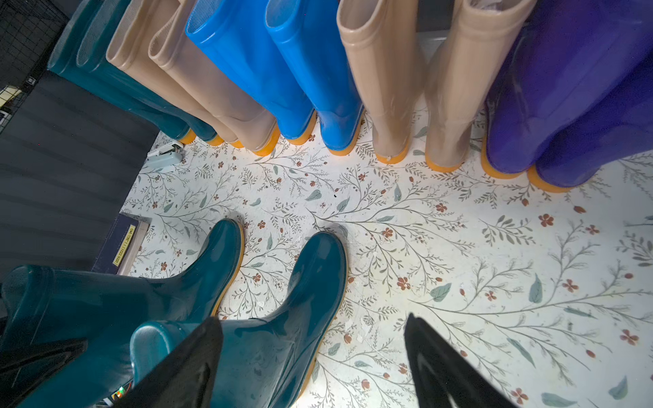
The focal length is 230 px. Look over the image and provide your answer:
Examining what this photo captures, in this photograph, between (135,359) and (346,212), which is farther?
(346,212)

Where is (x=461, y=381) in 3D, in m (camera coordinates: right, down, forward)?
(0.039, 0.045, 0.061)

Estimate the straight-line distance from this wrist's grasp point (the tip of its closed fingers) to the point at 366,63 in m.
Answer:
0.206

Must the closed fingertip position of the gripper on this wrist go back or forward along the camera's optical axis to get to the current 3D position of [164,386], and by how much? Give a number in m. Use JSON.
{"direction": "back", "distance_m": 0.033}

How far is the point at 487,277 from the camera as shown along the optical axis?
0.317 metres

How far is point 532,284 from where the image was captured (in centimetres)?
30.0

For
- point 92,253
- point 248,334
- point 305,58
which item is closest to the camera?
point 248,334

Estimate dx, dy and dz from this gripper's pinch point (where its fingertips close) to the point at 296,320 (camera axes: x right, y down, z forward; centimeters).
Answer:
(-2.6, 9.1, 19.4)

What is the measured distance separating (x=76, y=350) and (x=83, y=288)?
2.45 inches

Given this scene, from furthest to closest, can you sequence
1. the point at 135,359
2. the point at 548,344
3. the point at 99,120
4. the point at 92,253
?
the point at 92,253 > the point at 99,120 > the point at 548,344 > the point at 135,359

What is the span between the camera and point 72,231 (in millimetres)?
592

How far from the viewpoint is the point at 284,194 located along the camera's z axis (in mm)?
469

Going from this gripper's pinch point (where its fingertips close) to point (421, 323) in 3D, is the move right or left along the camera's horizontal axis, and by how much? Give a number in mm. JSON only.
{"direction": "right", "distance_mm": 39}

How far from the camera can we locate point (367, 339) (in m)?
0.341

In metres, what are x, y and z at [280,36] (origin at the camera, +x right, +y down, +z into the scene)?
(-0.033, -0.140, 0.210)

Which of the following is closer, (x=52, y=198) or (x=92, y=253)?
(x=52, y=198)

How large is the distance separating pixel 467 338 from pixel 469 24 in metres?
0.333

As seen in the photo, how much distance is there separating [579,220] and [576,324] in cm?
12.3

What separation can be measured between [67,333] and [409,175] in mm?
476

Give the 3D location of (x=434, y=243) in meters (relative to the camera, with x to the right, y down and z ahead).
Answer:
(0.181, 0.063, 0.352)

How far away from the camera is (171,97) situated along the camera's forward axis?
15.15 inches

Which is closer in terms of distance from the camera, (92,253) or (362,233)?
(362,233)

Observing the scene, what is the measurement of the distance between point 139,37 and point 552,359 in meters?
0.669

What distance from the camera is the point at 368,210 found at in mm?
401

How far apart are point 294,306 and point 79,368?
23.6 centimetres

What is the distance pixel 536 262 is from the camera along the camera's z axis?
0.305 metres

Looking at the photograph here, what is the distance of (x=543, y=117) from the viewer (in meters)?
0.222
